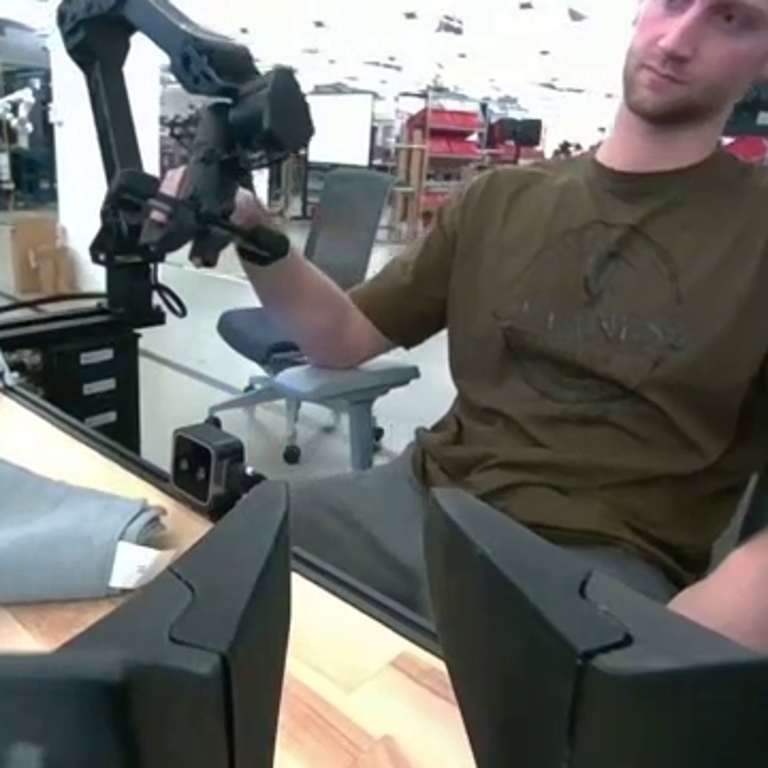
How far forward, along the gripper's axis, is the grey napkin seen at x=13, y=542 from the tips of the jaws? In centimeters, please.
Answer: 25.2
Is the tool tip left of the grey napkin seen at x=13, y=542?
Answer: no
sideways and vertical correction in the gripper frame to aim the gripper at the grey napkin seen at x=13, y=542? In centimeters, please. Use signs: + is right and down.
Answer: -17.7, 16.7
